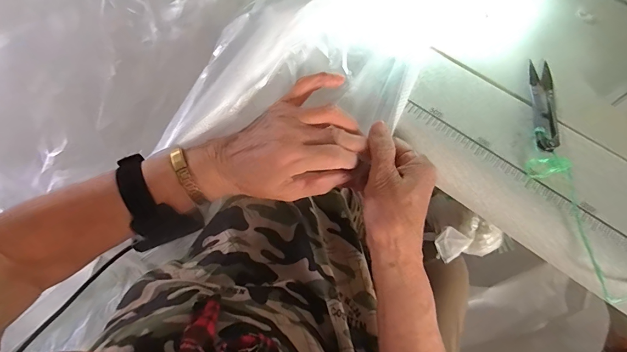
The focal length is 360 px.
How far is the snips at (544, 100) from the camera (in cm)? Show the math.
Opposite edges: (531, 60), (541, 150)
Actual span ≈ 8.4 cm
Span in the image = sqrt((541 - 531)^2 + (150 - 60)^2) = 91 px
Distance from the camera = focal length * actual span / span in the image = 360 * 8.4 / 91 = 33.2 cm
